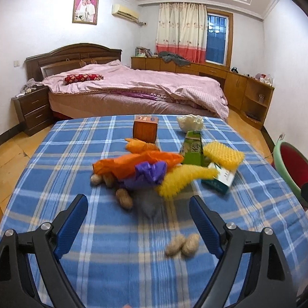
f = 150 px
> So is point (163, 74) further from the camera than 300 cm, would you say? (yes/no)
No.
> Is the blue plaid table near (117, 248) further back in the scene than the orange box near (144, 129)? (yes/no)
No.
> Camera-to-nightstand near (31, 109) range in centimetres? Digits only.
115.9
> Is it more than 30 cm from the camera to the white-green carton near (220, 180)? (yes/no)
No.
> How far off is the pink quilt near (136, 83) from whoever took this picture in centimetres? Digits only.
102.7
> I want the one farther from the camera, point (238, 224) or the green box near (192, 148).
green box near (192, 148)
